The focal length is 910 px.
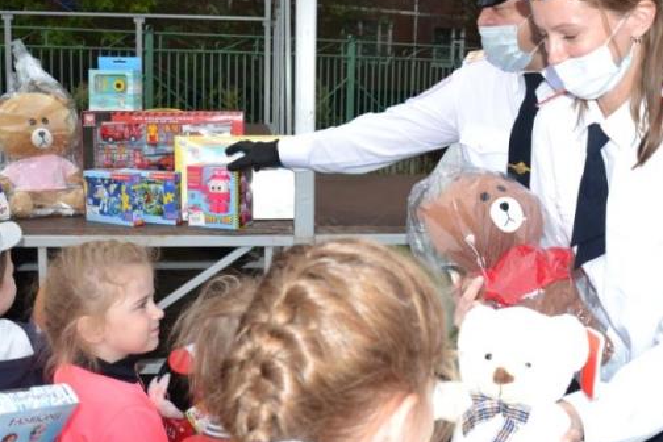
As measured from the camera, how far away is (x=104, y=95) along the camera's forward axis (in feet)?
12.9

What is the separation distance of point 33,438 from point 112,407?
249mm

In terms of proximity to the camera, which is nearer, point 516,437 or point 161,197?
point 516,437

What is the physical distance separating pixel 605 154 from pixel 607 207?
130 mm

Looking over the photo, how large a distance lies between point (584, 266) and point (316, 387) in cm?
90

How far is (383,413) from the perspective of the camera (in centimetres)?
124

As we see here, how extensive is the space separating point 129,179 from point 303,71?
807 mm

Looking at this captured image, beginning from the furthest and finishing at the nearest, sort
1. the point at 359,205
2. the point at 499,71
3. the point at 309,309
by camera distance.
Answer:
the point at 359,205, the point at 499,71, the point at 309,309

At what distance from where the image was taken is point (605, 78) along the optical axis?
73.9 inches

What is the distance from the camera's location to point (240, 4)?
804 inches

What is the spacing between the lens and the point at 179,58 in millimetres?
15537

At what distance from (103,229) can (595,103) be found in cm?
220

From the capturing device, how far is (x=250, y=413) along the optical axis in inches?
47.4

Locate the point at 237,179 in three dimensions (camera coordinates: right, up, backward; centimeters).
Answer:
(-36, 16, -354)

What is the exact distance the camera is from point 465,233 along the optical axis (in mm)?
1900

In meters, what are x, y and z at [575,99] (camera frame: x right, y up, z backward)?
(0.55, 0.27, -2.01)

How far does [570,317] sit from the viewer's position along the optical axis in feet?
5.38

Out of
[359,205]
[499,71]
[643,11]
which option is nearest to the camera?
[643,11]

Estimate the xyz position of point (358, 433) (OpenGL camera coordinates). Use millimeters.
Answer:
(36, -282, -1219)

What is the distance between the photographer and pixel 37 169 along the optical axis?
3.84 meters

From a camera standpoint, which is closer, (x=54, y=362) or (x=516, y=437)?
(x=516, y=437)

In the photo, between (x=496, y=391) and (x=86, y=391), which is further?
(x=86, y=391)

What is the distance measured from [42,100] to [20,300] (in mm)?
1383
